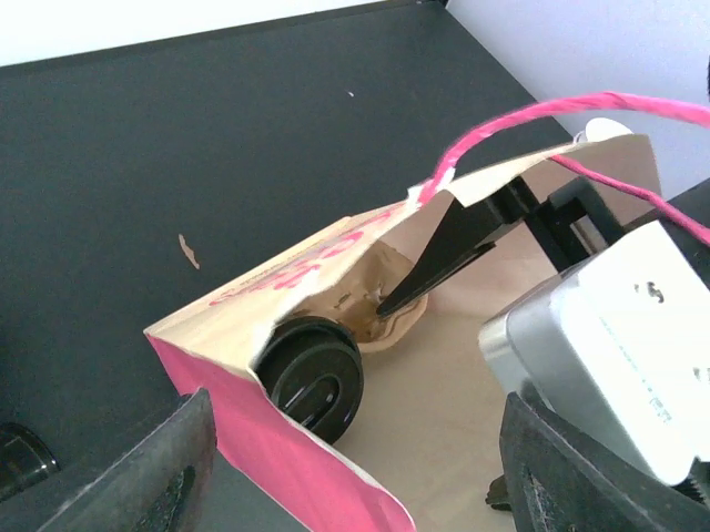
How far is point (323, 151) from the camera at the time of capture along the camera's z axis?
522 mm

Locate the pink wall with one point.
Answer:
(277, 454)

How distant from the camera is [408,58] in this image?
662mm

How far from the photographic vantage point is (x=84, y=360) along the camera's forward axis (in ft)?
1.133

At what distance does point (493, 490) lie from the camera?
0.655 ft

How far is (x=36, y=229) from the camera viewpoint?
1.252 feet

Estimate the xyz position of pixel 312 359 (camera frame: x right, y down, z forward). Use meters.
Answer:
(-0.023, 0.047, 0.229)

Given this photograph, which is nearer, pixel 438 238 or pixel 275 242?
pixel 438 238

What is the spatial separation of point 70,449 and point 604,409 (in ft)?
1.190

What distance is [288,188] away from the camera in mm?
482

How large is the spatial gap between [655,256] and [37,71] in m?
0.583

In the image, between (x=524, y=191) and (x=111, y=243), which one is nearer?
(x=524, y=191)

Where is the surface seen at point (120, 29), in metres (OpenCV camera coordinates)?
(-0.281, -0.287, 0.513)

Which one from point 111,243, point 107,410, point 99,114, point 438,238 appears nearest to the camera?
point 438,238

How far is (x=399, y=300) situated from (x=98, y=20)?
20.68 inches

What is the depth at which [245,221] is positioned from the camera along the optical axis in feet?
1.469

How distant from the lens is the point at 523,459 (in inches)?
3.28

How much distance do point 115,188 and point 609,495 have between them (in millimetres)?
467
